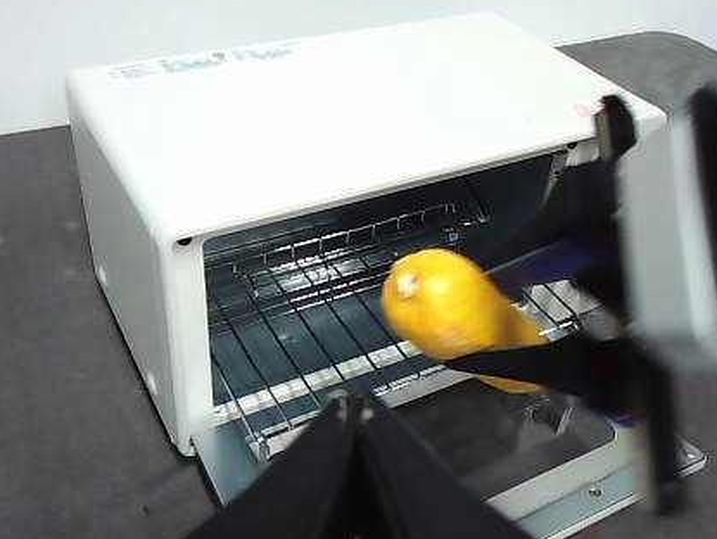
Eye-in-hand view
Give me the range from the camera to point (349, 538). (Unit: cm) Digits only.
11.2
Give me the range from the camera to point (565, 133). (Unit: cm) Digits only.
49.7
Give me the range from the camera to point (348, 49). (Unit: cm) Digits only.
58.3
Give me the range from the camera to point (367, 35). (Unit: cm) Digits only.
60.6
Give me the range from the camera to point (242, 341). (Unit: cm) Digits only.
57.6
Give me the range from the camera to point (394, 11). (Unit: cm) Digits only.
98.0
